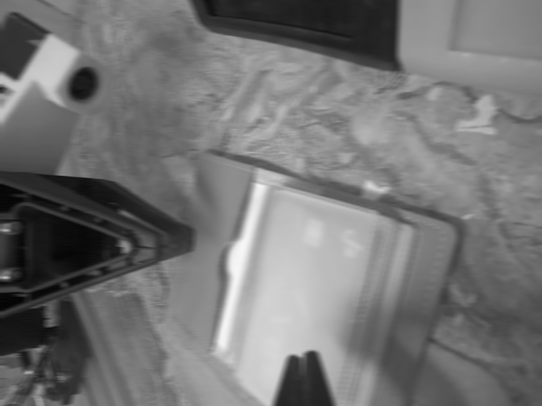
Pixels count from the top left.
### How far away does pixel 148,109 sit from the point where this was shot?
26 centimetres

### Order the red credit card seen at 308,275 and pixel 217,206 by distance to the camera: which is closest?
the red credit card seen at 308,275

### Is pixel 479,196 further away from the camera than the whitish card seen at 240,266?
no

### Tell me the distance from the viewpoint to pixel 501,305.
8 centimetres

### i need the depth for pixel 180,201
21 centimetres

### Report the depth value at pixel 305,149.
14 centimetres

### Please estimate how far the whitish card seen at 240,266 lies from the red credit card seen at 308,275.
5 centimetres

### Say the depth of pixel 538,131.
8 centimetres

